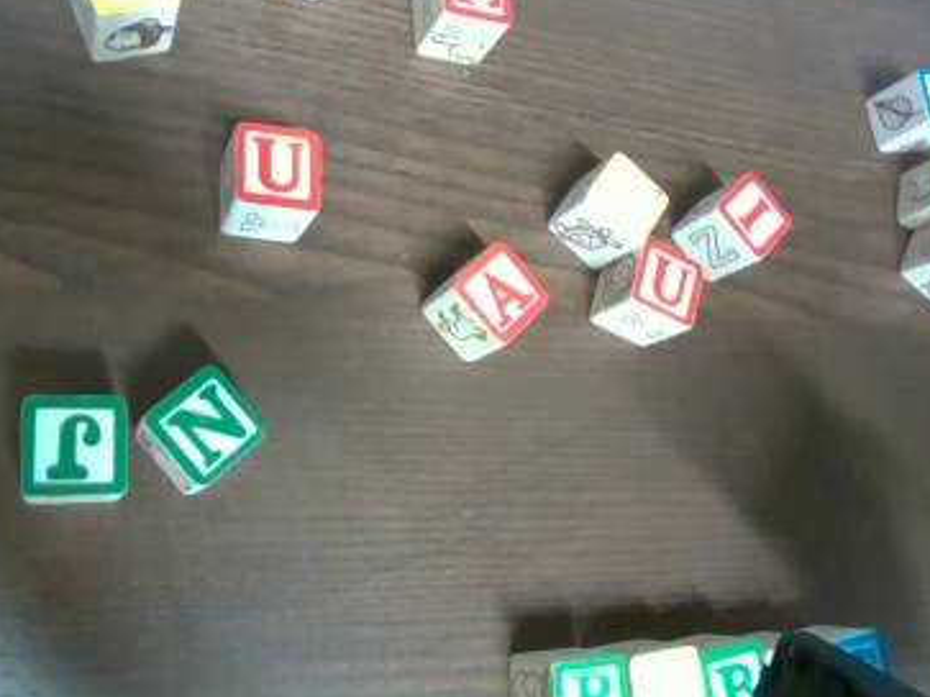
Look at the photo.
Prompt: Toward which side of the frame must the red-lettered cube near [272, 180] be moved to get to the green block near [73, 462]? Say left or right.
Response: left

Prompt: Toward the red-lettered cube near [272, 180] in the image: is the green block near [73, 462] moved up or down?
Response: up

